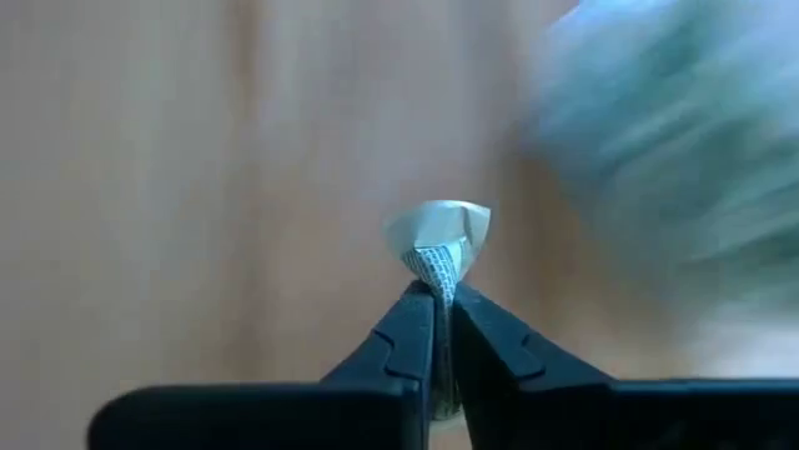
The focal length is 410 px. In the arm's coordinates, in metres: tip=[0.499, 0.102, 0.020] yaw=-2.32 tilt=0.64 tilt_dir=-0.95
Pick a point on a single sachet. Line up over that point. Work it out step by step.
Single sachet: at (440, 241)
Where the gripper would land: (423, 303)
Gap right in the image ≈ -0.003 m
Gap up in the image ≈ 0.011 m
Image right, in the arm's axes = (cos(yaw), sin(yaw)) = (cos(-2.32), sin(-2.32)) = (-0.681, -0.732)
Image up, in the arm's axes = (-sin(yaw), cos(yaw)) = (0.732, -0.681)
Move = gap right × image right + gap up × image up = -0.003 × (-0.681, -0.732) + 0.011 × (0.732, -0.681) = (0.010, -0.005) m
Target = tip + move = (0.499, 0.102) + (0.010, -0.005) = (0.509, 0.097) m
Length of the move = √(0.010² + (-0.005)²) = 0.011 m
Lined up before the move (within 0.02 m)? 0.011 < 0.02, so yes
